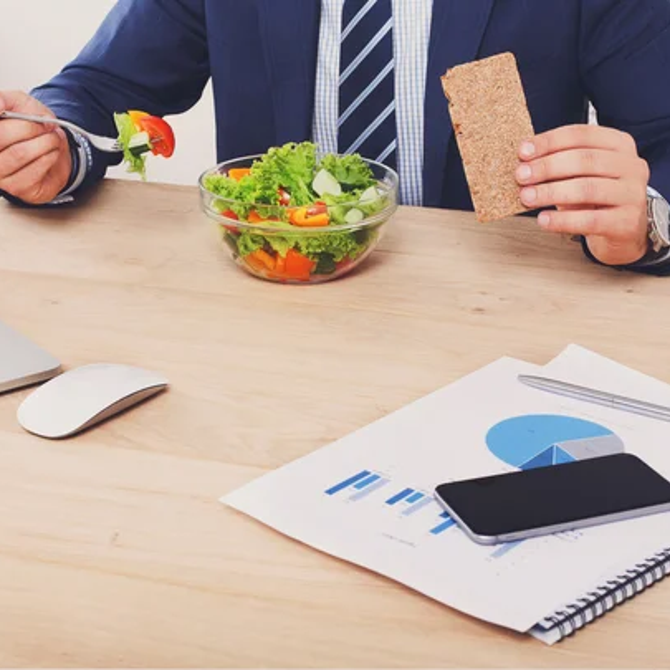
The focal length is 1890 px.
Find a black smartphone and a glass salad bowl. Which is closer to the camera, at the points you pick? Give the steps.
Black smartphone: pixel (558, 497), depth ≈ 114.5 cm
Glass salad bowl: pixel (305, 225), depth ≈ 143.7 cm
Depths: 114.5 < 143.7
Answer: black smartphone
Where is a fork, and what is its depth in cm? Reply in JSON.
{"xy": [47, 119], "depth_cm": 158.9}
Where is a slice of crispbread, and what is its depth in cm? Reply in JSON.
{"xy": [490, 131], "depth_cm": 143.5}
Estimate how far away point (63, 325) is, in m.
1.397
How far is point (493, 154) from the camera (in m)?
1.434
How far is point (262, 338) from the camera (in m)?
1.380
